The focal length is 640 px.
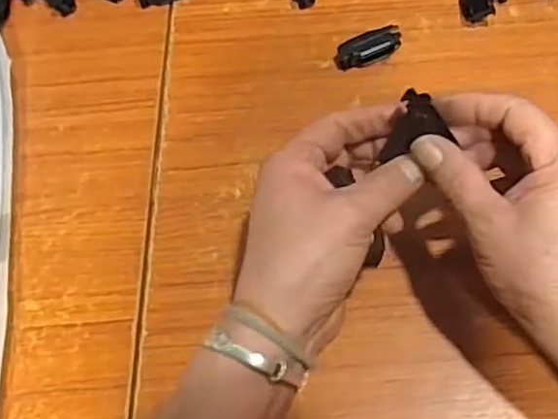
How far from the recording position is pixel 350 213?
1.005ft

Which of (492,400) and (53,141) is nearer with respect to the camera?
(492,400)

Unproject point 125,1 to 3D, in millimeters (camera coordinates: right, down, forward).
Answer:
(-121, -165, 520)

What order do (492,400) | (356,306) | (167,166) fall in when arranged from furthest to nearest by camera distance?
(167,166)
(356,306)
(492,400)

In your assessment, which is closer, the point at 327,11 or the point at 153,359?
the point at 153,359

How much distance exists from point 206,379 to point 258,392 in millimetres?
23

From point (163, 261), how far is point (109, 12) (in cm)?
21.8

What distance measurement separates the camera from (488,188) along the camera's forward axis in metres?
0.299

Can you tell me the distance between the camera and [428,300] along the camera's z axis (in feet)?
1.323

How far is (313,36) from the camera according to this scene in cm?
48.7

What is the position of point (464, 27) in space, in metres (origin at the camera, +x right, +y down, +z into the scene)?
(0.141, -0.138, 0.469)

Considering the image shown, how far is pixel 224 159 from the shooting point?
1.483ft

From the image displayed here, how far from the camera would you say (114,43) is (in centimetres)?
50.8

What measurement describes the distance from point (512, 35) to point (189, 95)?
9.71 inches

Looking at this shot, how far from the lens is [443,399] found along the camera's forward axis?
375mm

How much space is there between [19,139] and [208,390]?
0.268 meters

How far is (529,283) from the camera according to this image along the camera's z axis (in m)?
0.284

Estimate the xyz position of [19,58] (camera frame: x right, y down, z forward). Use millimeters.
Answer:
(-194, -115, 511)

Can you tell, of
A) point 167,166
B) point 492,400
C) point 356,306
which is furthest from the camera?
point 167,166

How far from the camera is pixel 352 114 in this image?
1.156ft

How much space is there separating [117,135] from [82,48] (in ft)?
0.292

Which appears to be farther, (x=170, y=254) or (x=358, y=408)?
(x=170, y=254)

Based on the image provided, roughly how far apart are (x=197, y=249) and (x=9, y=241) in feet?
0.407
